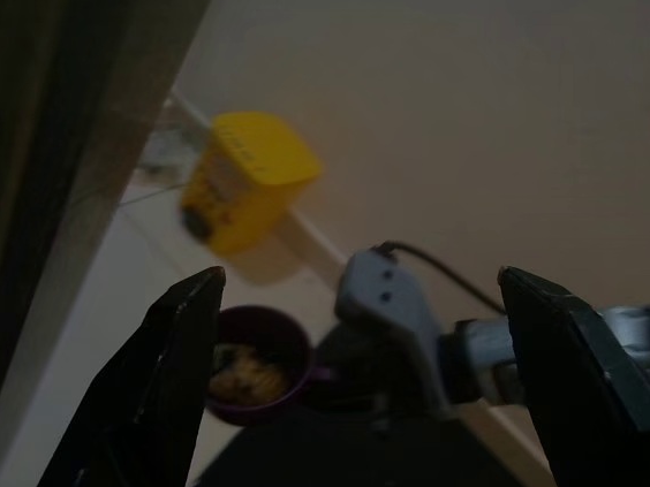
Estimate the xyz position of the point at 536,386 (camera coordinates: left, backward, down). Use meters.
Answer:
(-0.042, -0.090, 0.028)

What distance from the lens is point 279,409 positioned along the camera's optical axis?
31.5cm

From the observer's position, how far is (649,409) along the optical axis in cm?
6.6

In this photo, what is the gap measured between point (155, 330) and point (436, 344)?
219 millimetres

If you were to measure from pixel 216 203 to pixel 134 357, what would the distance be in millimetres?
889

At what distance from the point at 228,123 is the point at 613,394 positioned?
0.935 meters

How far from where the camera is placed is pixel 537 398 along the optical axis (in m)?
0.090

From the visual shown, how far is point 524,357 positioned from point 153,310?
7.5 cm

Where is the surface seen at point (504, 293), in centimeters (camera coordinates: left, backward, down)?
(-4.3, -10.9, 1.2)

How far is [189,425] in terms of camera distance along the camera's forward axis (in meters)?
0.083

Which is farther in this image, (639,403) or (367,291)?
(367,291)

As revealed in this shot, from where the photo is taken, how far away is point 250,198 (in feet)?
2.950

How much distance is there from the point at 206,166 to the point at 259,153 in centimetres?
11.0

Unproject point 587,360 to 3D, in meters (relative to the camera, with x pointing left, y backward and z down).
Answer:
(-0.043, -0.075, 0.019)

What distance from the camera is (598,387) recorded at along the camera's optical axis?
0.234 ft

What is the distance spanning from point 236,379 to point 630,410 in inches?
11.07

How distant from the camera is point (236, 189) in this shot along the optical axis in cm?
90.6

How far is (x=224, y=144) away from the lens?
35.30 inches

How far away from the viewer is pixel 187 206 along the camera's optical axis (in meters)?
0.983
